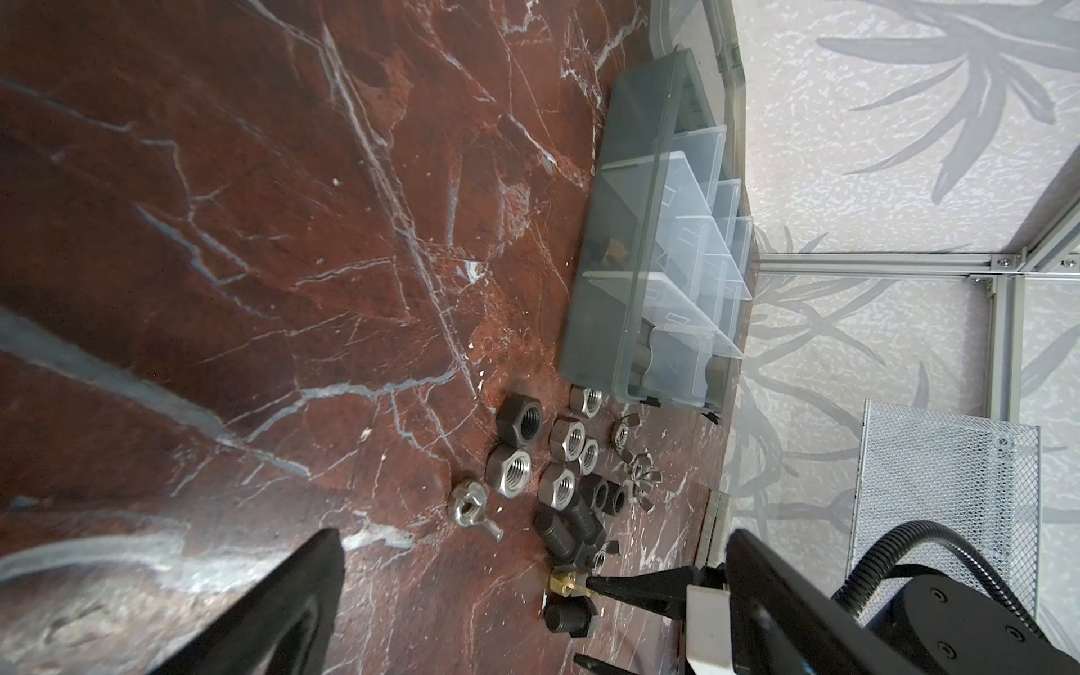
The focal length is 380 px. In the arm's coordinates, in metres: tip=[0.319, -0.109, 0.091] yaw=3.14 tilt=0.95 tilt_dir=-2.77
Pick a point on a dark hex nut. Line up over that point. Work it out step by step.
Dark hex nut: pixel (519, 423)
Where the gripper would land: (360, 458)
Offset right in the picture ≈ 0.077 m
Offset up in the picture ≈ -0.008 m (measured parallel to the ground, though from here the point appears above the landing spot)
Picture right, in the arm's axes = (cos(yaw), sin(yaw)) = (cos(3.14), sin(3.14)) = (-1.000, 0.002)
Picture up, in the arm's axes = (-sin(yaw), cos(yaw)) = (-0.002, -1.000)
Move = offset right × picture right + offset up × picture up = 0.077 × (-1.000, 0.002) + (-0.008) × (-0.002, -1.000) = (-0.077, 0.008) m
New position = tip + move = (0.319, -0.109) + (-0.077, 0.008) = (0.242, -0.101) m
Distance to move = √((-0.077)² + 0.008²) = 0.077 m
Lined up before moving (within 0.02 m)? 0.077 ≥ 0.02, so no
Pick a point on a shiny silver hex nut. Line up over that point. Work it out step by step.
Shiny silver hex nut: pixel (567, 430)
Where the gripper would land: (360, 458)
Offset right in the picture ≈ 0.127 m
Offset up in the picture ≈ -0.029 m (measured parallel to the ground, though from here the point appears above the landing spot)
Picture right, in the arm's axes = (cos(yaw), sin(yaw)) = (cos(3.14), sin(3.14)) = (-1.000, 0.002)
Picture up, in the arm's axes = (-sin(yaw), cos(yaw)) = (-0.002, -1.000)
Move = offset right × picture right + offset up × picture up = 0.127 × (-1.000, 0.002) + (-0.029) × (-0.002, -1.000) = (-0.127, 0.029) m
New position = tip + move = (0.319, -0.109) + (-0.127, 0.029) = (0.192, -0.080) m
Distance to move = √((-0.127)² + 0.029²) = 0.130 m
Lined up before moving (within 0.02 m)? 0.130 ≥ 0.02, so no
